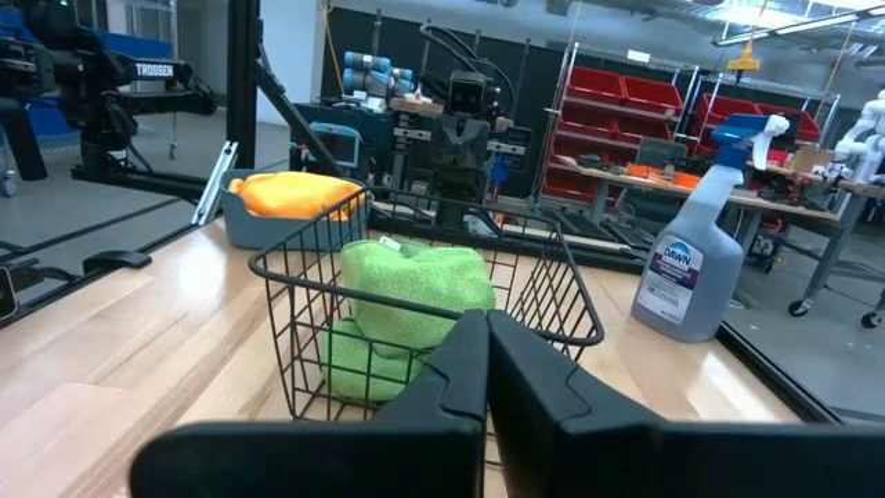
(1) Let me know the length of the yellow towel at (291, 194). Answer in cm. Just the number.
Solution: 14.6
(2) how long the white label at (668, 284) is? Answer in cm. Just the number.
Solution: 9.2
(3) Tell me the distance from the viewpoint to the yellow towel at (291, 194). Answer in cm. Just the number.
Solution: 59.6
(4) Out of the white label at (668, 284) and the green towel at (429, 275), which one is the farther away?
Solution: white label
